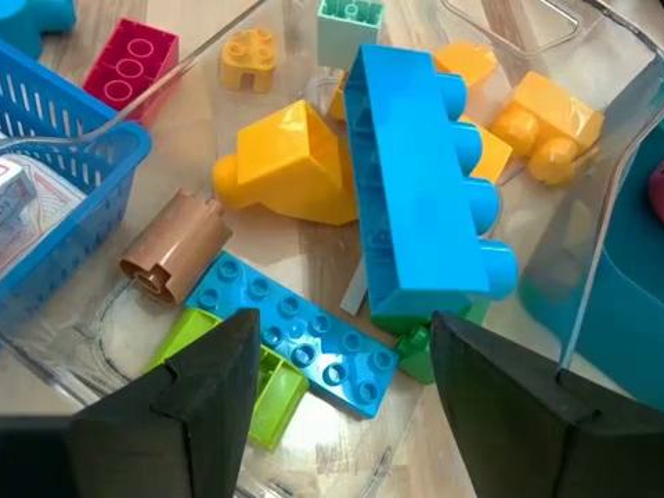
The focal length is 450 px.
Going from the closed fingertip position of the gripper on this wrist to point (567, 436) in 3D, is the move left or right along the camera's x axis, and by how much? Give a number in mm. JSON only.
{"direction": "right", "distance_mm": 27}

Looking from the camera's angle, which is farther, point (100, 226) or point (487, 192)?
point (487, 192)

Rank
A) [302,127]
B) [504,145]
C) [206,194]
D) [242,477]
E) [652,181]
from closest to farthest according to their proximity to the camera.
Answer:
[242,477]
[302,127]
[206,194]
[504,145]
[652,181]

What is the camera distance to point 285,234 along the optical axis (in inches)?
9.31

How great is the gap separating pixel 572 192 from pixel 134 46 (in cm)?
27.3

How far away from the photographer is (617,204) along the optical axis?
327mm

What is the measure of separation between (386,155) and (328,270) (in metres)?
0.071

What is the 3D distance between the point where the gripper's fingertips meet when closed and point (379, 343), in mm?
106

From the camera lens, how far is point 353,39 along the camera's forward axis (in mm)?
249

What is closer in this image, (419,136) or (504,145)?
(419,136)

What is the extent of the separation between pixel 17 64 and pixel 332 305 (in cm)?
17.1

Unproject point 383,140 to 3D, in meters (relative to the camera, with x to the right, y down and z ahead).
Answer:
(0.022, -0.047, 0.196)

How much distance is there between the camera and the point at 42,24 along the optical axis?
0.235 meters

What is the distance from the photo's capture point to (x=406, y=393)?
0.718 ft

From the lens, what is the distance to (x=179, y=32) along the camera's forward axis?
276 millimetres

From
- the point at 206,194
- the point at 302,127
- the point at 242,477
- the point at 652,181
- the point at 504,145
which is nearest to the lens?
the point at 242,477

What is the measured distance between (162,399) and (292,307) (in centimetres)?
14.5

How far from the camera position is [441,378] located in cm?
10.0

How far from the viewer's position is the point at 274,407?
174 millimetres

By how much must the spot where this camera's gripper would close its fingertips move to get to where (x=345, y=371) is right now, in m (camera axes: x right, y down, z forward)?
(0.002, 0.035, 0.091)

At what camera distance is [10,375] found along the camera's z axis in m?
0.171

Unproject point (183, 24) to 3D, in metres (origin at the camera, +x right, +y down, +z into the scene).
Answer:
(-0.095, -0.143, 0.280)

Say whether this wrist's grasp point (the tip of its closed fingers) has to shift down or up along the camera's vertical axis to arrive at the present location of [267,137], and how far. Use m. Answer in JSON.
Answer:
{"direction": "up", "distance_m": 0.071}

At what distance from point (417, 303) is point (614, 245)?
201mm

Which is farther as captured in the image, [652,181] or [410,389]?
[652,181]

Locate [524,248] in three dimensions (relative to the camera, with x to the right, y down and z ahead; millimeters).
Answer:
(118, 0, 283)

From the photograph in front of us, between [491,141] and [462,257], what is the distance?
0.112 m
